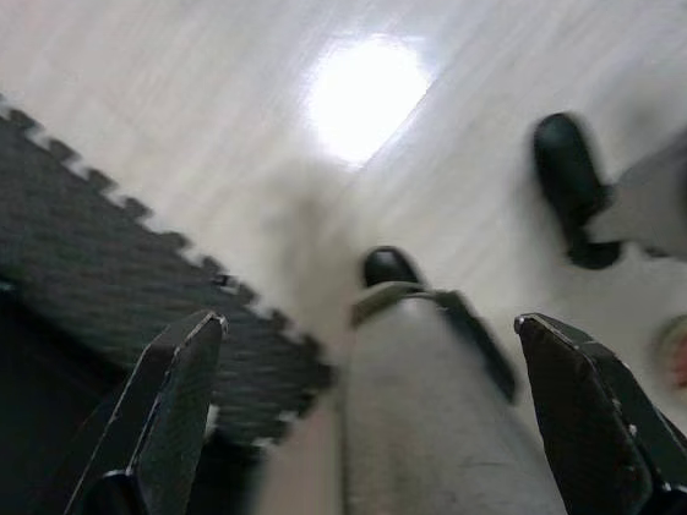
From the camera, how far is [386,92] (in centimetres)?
58.5

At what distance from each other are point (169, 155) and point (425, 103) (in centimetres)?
31.2

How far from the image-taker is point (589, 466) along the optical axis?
3.14 inches

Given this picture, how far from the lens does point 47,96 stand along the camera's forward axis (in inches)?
23.29

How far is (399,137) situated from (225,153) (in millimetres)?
209

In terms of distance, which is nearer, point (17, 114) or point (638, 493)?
point (638, 493)

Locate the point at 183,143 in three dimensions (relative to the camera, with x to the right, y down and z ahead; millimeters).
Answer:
(-193, -137, 602)

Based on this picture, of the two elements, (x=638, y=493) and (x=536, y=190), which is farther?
(x=536, y=190)

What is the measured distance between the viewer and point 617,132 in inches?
22.66

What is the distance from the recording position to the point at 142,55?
22.98 inches

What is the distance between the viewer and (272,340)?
621 millimetres

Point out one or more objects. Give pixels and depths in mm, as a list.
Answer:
- dark foam mat (82,267): 591 mm

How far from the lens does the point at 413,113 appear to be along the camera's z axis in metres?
0.589

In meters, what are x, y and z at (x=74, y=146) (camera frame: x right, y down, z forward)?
(-0.321, -0.133, 0.593)

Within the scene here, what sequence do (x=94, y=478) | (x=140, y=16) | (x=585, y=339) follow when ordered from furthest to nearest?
1. (x=140, y=16)
2. (x=585, y=339)
3. (x=94, y=478)

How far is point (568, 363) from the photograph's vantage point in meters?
0.090

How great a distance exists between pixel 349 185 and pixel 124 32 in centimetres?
31.7

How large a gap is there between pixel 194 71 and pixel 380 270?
0.321m
